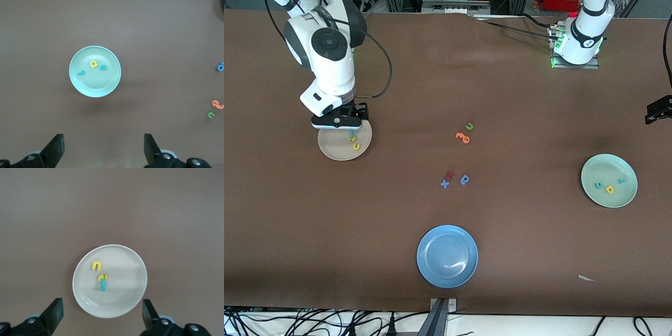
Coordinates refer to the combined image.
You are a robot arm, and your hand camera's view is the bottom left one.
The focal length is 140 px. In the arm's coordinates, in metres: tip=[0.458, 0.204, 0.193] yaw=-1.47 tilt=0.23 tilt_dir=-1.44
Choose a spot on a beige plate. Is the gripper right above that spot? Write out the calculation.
Beige plate: pixel (123, 262)
Spot straight below the gripper: (90, 267)
Offset right in the picture: about 0.088 m
Offset up in the picture: about 0.010 m
Picture right, in the arm's axes = (cos(yaw), sin(yaw)) = (cos(-1.47), sin(-1.47)) = (0.101, -0.995)
Picture up, in the arm's axes = (-sin(yaw), cos(yaw)) = (0.995, 0.101)
Move = offset right * picture right + offset up * picture up = 0.088 * (0.101, -0.995) + 0.010 * (0.995, 0.101) = (0.019, -0.087) m
Goal = tip + move = (0.458, 0.204) + (0.019, -0.087) = (0.477, 0.117) m
Distance to move = sqrt(0.019^2 + (-0.087)^2) = 0.089 m
Lined up (within 0.02 m)? 0.089 >= 0.02, so no
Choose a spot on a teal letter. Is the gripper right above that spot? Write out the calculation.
Teal letter: pixel (103, 286)
Spot straight below the gripper: (90, 267)
Offset right in the picture: about 0.031 m
Offset up in the picture: about -0.048 m
Picture right, in the arm's axes = (cos(yaw), sin(yaw)) = (cos(-1.47), sin(-1.47)) = (0.101, -0.995)
Picture up, in the arm's axes = (-sin(yaw), cos(yaw)) = (0.995, 0.101)
Move = offset right * picture right + offset up * picture up = 0.031 * (0.101, -0.995) + (-0.048) * (0.995, 0.101) = (-0.045, -0.036) m
Goal = tip + move = (0.458, 0.204) + (-0.045, -0.036) = (0.413, 0.168) m
Distance to move = sqrt((-0.045)^2 + (-0.036)^2) = 0.058 m
Lined up (within 0.02 m)? 0.058 >= 0.02, so no
